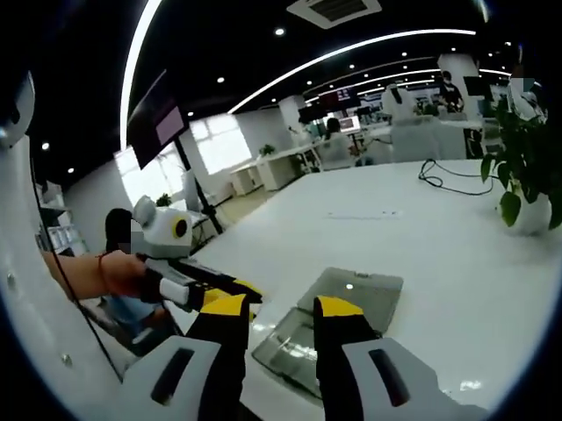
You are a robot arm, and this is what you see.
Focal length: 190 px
camera range to the box at (347,290) = 31 cm
camera range to the spot at pixel (178,323) = 39 cm
camera range to the spot at pixel (322,130) = 340 cm
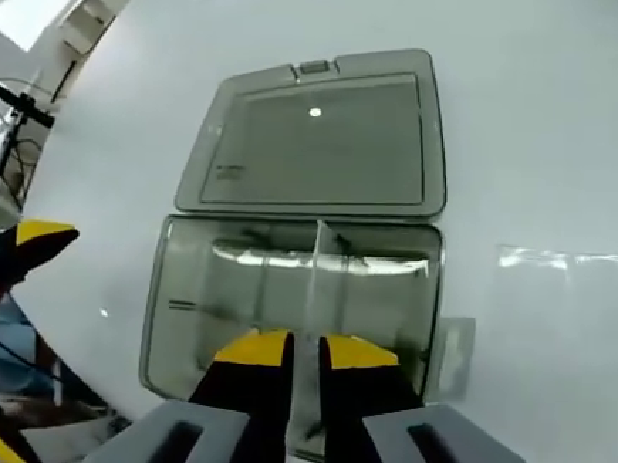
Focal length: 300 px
camera range to the tray at (192,280) = 20 cm
camera range to the spot at pixel (87,134) = 38 cm
camera range to the spot at pixel (256,350) = 10 cm
